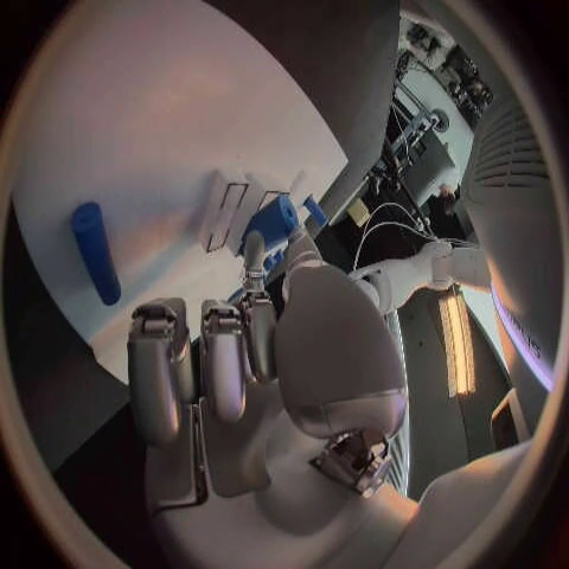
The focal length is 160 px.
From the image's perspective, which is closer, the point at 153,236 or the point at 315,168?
the point at 153,236

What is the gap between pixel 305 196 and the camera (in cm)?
22.7

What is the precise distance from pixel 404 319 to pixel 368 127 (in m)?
2.855

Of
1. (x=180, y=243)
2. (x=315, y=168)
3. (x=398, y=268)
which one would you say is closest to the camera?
(x=180, y=243)

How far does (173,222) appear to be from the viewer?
8.9 cm

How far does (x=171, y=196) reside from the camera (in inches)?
2.94

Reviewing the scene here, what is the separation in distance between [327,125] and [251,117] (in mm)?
107

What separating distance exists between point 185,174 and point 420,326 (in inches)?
110.95

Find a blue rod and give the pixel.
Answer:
(96, 250)

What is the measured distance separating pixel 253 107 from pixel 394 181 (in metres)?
0.785

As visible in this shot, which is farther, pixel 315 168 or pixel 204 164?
pixel 315 168

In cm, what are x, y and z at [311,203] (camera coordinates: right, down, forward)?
(4.6, -9.8, 23.2)

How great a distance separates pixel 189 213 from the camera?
95mm

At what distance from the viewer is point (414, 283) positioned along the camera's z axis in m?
0.341

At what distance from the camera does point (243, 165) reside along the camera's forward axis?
0.338 feet

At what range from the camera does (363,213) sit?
1727 mm

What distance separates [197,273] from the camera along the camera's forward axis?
0.513 feet

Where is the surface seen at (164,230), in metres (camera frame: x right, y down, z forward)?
(-0.077, -0.028, 0.086)
